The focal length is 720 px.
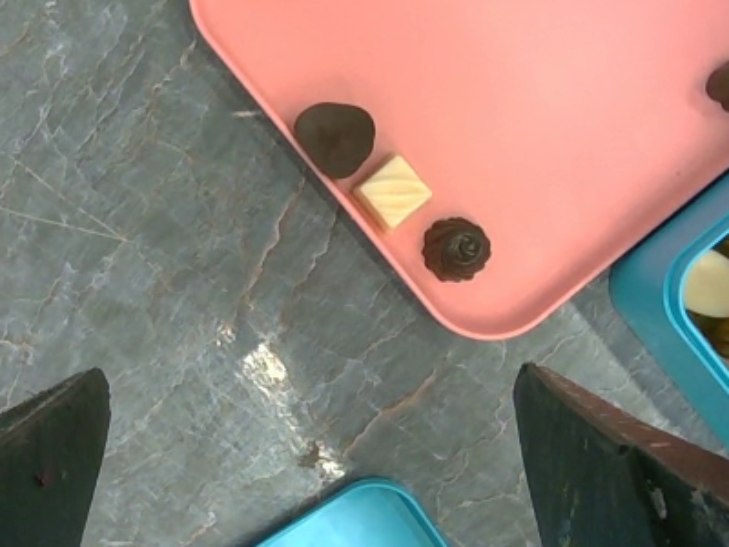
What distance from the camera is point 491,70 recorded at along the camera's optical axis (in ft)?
1.063

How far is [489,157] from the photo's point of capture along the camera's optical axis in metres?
0.326

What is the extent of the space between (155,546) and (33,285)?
0.441 ft

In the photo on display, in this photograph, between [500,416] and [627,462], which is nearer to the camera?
[627,462]

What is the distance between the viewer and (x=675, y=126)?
330mm

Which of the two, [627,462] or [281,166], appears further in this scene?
[281,166]

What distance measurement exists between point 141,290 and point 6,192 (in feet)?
0.249

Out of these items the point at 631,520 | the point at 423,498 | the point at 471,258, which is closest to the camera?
the point at 631,520

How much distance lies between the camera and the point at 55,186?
0.317 m

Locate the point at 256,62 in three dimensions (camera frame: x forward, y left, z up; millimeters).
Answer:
(316, 48, 93)

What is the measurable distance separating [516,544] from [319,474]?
0.324 ft

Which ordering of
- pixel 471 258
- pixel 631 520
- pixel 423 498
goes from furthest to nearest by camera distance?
pixel 423 498
pixel 471 258
pixel 631 520

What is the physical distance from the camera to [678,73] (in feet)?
1.081

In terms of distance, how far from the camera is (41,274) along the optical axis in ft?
1.043

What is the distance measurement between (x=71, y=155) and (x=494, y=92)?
19.2cm

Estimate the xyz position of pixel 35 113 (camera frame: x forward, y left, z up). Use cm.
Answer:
(31.5, 14.9, 7.2)

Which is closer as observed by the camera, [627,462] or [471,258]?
[627,462]

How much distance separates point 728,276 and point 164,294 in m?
0.244

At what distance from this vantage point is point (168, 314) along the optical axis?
12.69 inches

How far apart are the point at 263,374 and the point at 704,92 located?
23.6cm

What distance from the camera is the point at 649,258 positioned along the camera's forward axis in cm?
30.4

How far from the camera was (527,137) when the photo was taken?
32.6 centimetres

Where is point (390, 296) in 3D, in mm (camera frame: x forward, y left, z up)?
(328, -12, -11)
